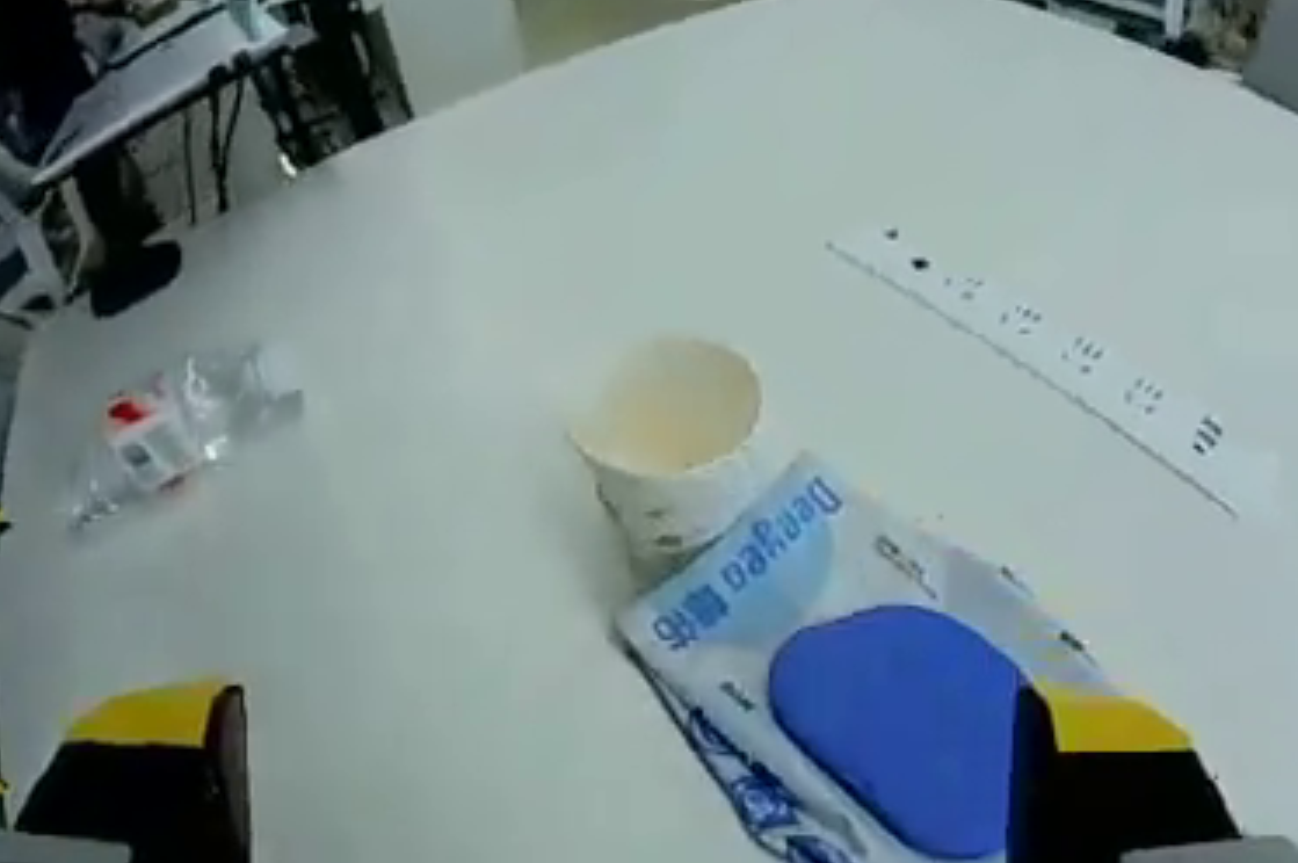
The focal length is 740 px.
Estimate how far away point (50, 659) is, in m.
0.290
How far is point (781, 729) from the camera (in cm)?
22.6
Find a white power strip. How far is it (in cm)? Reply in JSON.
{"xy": [1125, 398], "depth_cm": 30.9}
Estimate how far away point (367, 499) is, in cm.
34.8
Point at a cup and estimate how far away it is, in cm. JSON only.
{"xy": [669, 433], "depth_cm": 26.1}
